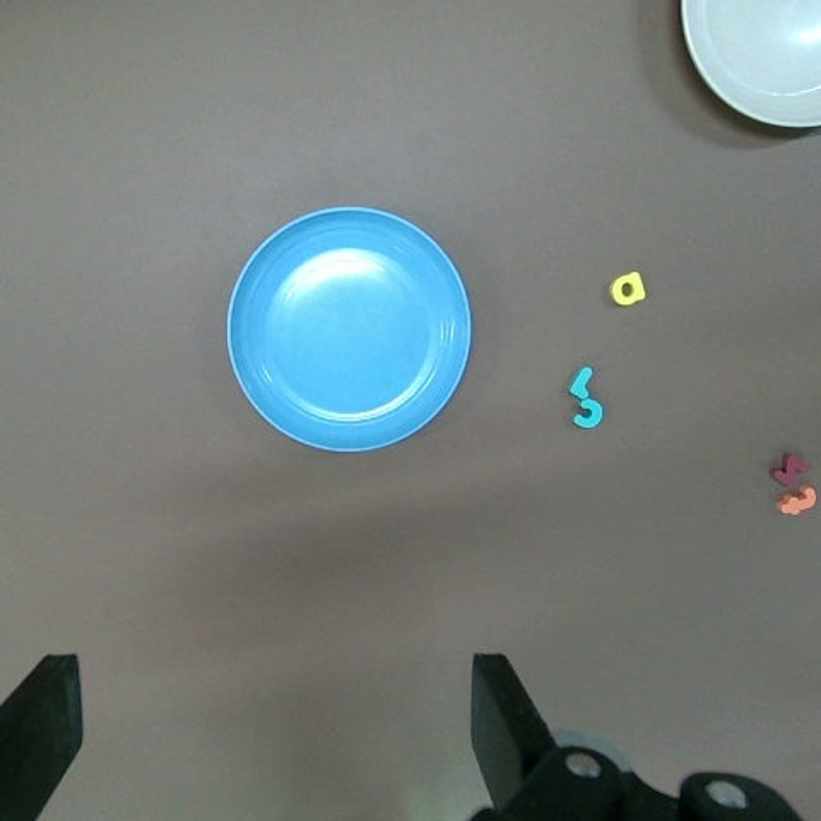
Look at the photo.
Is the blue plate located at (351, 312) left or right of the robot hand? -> right
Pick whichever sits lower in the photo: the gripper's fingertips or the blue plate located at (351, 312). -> the gripper's fingertips
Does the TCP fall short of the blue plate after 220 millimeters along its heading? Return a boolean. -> true
